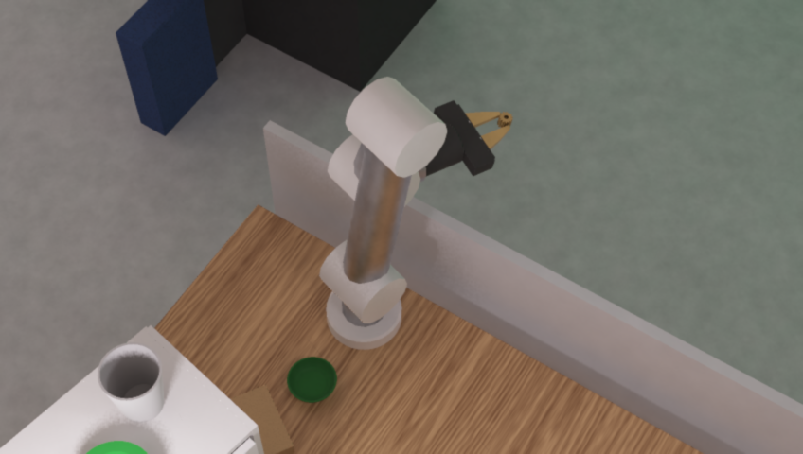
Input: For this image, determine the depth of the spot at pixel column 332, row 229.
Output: Looks like 7.4 ft.
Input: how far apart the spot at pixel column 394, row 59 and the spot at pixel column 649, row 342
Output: 6.0 ft or so.
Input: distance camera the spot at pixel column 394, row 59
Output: It's about 11.7 ft away.
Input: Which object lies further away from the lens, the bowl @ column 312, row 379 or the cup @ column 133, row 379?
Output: Farther: the bowl
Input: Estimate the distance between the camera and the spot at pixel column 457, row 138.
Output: 6.2 ft or so.
